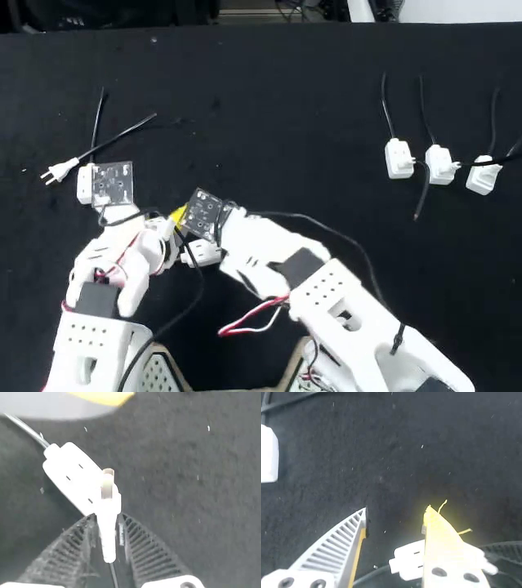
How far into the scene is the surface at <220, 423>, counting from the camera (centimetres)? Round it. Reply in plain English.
Its depth is about 20 centimeters.
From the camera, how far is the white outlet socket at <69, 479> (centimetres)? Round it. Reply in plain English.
14 centimeters or so.
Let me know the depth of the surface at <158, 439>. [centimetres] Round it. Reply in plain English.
18 centimeters, roughly.
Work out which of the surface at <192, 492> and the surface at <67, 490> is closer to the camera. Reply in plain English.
I'd say the surface at <67, 490>.
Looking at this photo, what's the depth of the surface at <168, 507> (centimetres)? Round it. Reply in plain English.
Roughly 18 centimeters.
